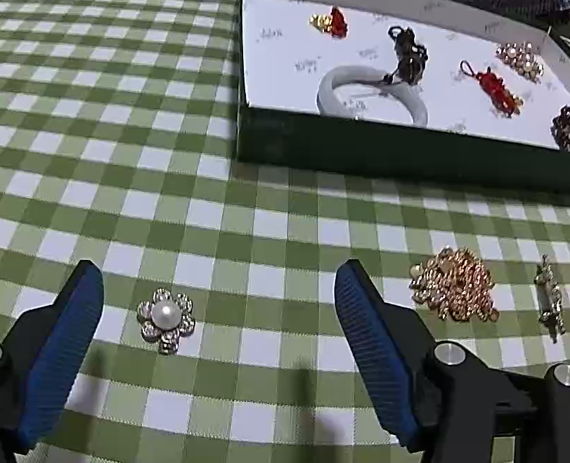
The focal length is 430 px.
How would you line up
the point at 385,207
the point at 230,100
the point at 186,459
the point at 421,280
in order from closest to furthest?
the point at 186,459, the point at 421,280, the point at 385,207, the point at 230,100

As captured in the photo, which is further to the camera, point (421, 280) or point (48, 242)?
point (421, 280)

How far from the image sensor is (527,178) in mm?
231

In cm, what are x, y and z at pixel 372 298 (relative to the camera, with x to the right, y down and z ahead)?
(2.2, 1.7, 10.5)

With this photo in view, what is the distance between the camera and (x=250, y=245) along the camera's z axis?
0.596 ft

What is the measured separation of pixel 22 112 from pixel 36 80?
0.03 m

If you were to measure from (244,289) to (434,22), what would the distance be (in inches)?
12.72

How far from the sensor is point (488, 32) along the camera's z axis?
1.193ft

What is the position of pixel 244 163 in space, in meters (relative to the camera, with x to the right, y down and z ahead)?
(-0.020, -0.033, 0.208)

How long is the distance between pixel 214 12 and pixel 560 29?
1781 millimetres

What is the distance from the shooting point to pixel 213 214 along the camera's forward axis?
18.7 cm

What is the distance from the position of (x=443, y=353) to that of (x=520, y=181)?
0.628 ft

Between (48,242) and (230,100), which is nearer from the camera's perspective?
(48,242)

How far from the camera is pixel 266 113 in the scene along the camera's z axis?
182 millimetres

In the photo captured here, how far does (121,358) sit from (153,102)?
0.14 metres

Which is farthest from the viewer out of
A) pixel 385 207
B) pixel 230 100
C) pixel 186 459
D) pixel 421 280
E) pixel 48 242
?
pixel 230 100

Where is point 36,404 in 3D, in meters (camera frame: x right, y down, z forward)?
(-0.045, 0.035, 0.068)

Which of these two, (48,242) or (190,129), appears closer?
(48,242)

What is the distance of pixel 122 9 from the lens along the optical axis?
0.28 meters

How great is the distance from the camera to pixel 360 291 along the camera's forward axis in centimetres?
10.9

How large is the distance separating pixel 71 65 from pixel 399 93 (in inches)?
8.24

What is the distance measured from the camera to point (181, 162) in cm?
20.0

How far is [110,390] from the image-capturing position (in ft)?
0.44
